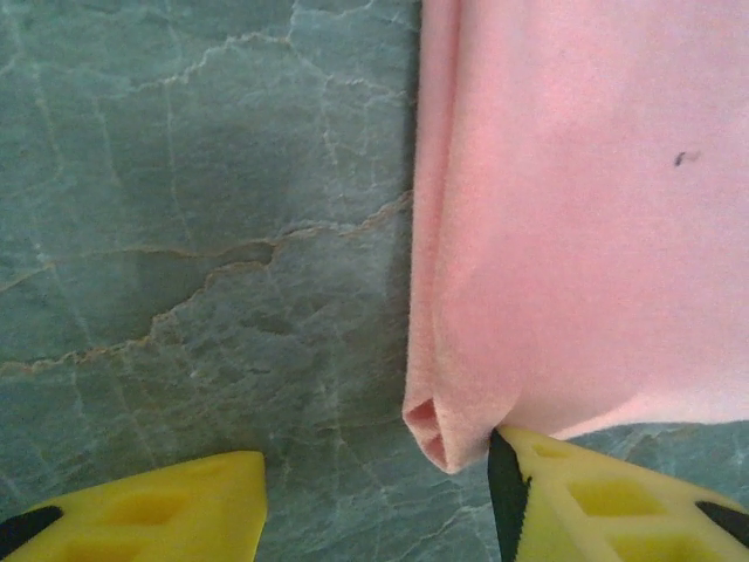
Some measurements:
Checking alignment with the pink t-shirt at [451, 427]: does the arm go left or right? Right
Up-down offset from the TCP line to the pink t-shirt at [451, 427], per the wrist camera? 0.2 cm up
